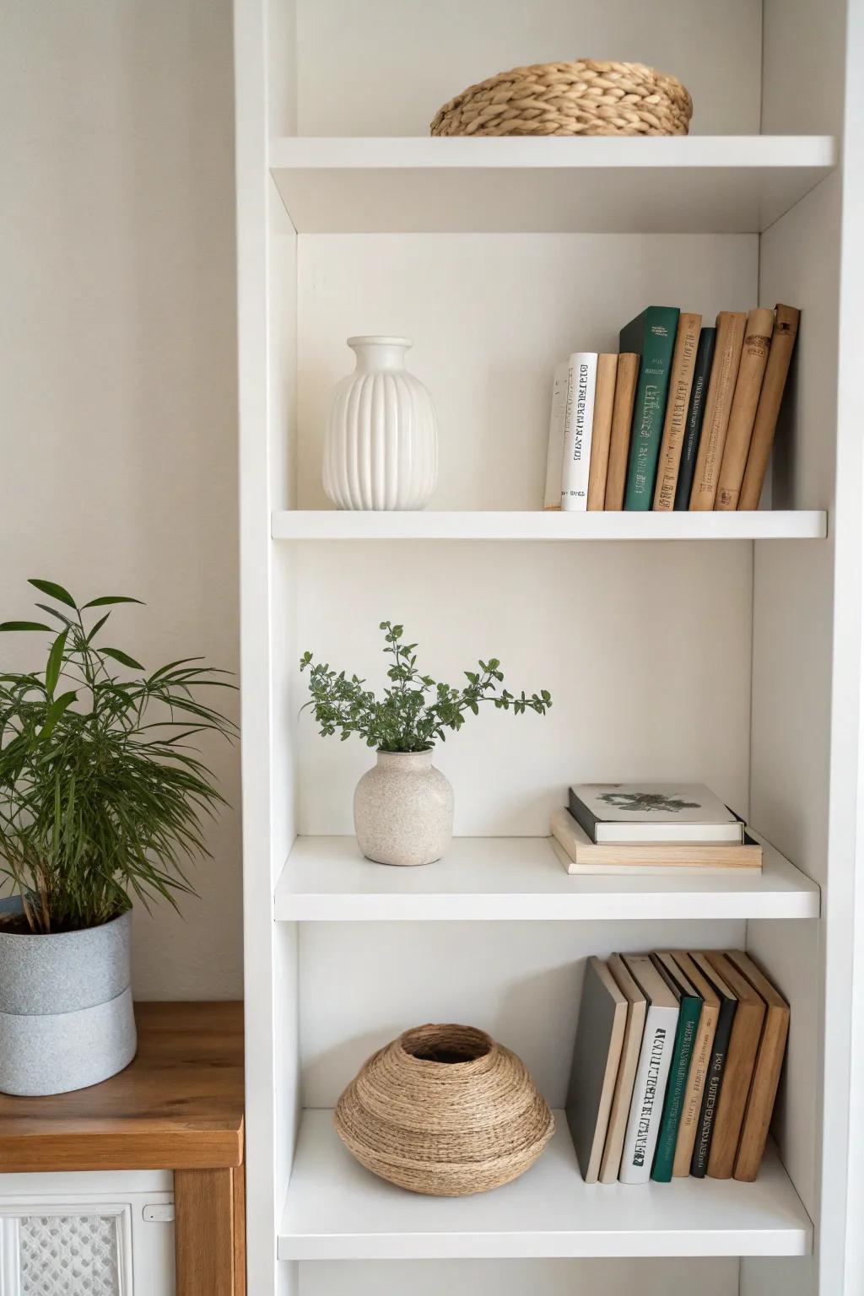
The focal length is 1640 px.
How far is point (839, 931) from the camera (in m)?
1.523
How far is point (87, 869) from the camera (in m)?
1.546
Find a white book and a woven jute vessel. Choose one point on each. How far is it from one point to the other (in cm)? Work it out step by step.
White book: at (649, 1071), depth ≈ 162.1 cm
Woven jute vessel: at (569, 103), depth ≈ 149.6 cm
Offset in the image plane ≈ 91.7 cm
Depth offset = 162.1 − 149.6 = 12.5 cm
Distance = √(offset in the image plane² + depth offset²) = √(91.7² + 12.5²) = 92.5 cm
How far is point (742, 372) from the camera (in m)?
1.570
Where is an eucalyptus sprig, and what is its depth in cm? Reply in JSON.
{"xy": [407, 699], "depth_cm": 162.1}
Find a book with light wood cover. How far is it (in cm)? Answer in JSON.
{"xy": [764, 1069], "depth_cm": 162.0}
